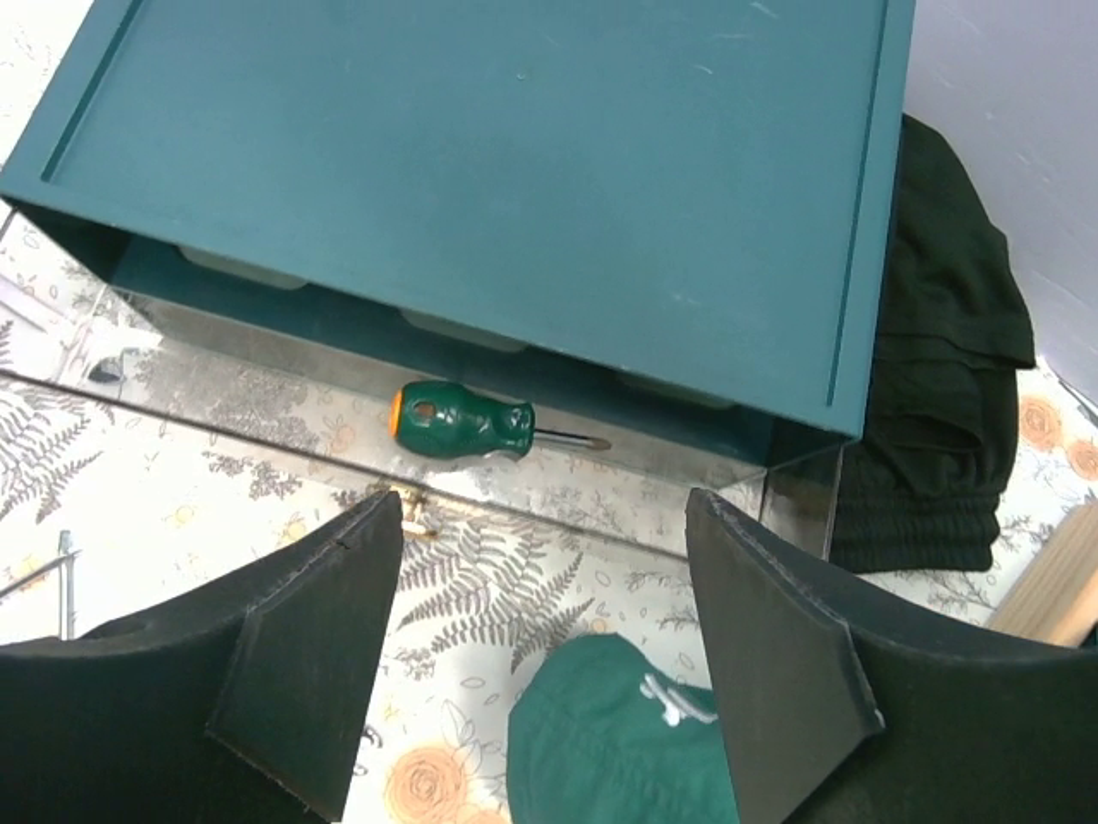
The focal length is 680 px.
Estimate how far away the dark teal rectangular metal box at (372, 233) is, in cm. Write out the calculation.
Real size ~ 34.0 cm
Edge pixels: (47, 233), (887, 233)
Size in the image = 887 - 47 = 840 px
Distance from the camera = focal length * real size / size in the image = 680 * 34.0 / 840 = 27.5 cm
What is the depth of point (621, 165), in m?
0.27
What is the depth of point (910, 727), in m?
0.06
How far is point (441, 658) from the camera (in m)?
0.37
